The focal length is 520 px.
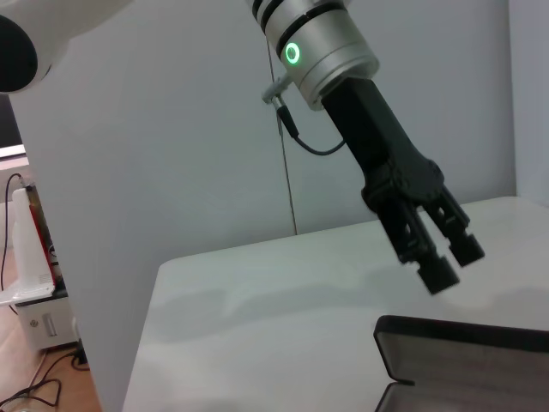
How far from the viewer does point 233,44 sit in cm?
76.4

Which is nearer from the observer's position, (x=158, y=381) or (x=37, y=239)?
(x=158, y=381)

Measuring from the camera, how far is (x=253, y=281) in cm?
70.3

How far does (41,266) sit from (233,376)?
201.5cm

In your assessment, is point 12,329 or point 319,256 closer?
point 319,256

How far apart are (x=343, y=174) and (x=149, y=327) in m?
0.40

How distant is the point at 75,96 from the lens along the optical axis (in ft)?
2.52

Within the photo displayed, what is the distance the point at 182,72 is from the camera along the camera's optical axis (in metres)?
0.77

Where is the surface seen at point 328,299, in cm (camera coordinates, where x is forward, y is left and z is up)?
(62.1, -5.8, -11.1)

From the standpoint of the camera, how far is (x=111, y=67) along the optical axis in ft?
2.49

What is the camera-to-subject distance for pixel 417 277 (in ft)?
2.12

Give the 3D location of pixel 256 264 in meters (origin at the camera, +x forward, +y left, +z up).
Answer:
(0.757, 0.035, -0.084)

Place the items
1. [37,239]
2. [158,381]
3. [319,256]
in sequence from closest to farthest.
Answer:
1. [158,381]
2. [319,256]
3. [37,239]

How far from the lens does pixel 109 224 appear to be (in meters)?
0.84

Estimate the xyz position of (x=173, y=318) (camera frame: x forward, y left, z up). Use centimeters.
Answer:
(62.6, 12.8, -13.3)

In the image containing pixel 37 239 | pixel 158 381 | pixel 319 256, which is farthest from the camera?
pixel 37 239

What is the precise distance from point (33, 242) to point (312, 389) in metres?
2.06

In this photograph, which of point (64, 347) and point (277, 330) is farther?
point (64, 347)

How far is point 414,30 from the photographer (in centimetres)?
78.9

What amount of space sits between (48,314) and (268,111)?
1818 millimetres

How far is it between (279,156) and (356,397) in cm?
45.9

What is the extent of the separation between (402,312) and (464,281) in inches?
3.89

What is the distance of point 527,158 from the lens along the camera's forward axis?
819 millimetres
